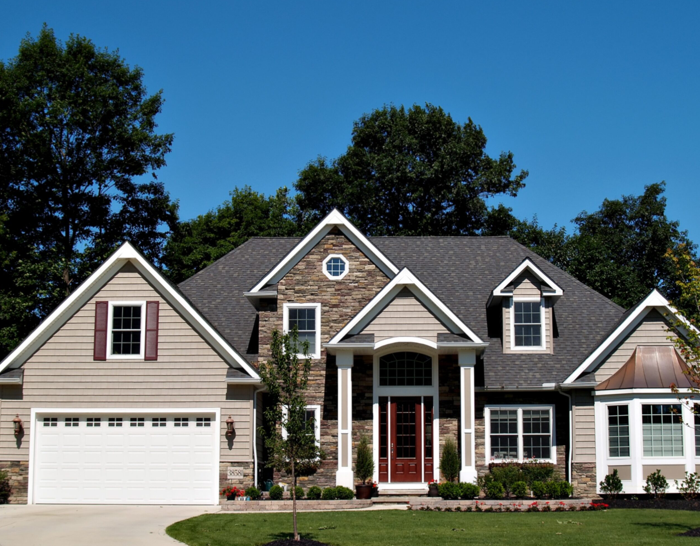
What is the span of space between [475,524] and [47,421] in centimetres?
1203

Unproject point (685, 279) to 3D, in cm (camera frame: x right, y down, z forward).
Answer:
(1483, 29, 3763)

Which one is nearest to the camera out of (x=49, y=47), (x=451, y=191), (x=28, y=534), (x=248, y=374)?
(x=28, y=534)

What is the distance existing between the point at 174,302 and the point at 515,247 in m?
12.5

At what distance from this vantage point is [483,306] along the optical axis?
87.4 feet

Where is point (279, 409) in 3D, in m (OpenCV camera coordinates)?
(-1.38, 2.64, 16.54)

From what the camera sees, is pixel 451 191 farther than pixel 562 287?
Yes

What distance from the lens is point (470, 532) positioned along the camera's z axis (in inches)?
633

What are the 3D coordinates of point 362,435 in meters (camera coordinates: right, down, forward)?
(0.35, 4.53, 23.79)

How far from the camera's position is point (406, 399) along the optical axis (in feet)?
78.9

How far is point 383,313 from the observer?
23.5 metres

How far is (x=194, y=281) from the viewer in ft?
93.0

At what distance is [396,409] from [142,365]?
7121mm

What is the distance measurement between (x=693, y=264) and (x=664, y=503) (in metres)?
7.67

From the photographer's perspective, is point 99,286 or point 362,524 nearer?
point 362,524

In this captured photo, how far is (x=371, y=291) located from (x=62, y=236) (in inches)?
803

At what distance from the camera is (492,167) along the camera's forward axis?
45.9 metres

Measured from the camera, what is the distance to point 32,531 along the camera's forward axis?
636 inches

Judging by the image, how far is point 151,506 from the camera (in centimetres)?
2189

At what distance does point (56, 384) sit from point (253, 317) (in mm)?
6462

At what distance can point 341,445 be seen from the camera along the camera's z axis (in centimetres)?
2290

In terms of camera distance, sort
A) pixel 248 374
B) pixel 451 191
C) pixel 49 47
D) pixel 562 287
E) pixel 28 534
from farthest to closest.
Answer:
pixel 451 191 → pixel 49 47 → pixel 562 287 → pixel 248 374 → pixel 28 534

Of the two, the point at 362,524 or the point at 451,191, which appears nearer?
the point at 362,524
